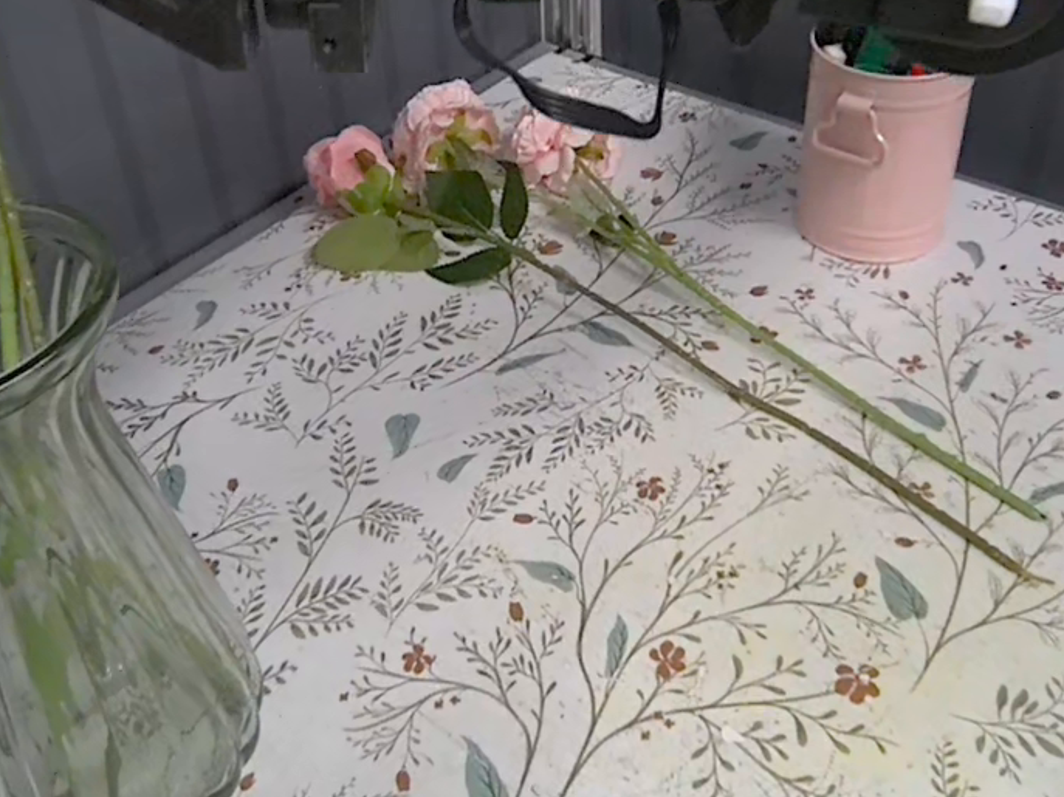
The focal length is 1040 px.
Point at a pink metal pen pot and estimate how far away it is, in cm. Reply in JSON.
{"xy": [880, 124], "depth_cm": 57.5}
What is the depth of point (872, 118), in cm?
57.4
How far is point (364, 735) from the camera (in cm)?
41.7
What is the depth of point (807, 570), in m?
0.464
